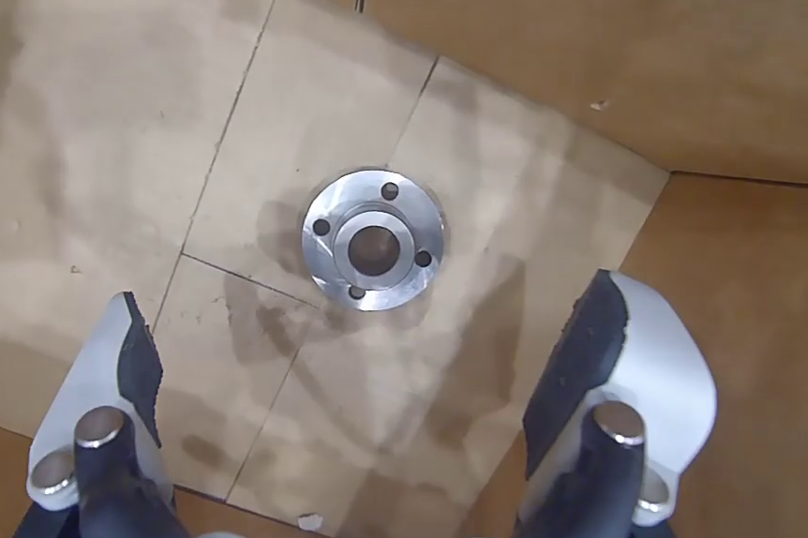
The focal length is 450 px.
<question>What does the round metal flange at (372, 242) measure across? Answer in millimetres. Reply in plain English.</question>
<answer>The breadth of the round metal flange at (372, 242) is about 53 mm.</answer>
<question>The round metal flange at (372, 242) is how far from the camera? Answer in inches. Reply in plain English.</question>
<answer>Seen from the camera, the round metal flange at (372, 242) lies at a depth of 6.6 in.</answer>
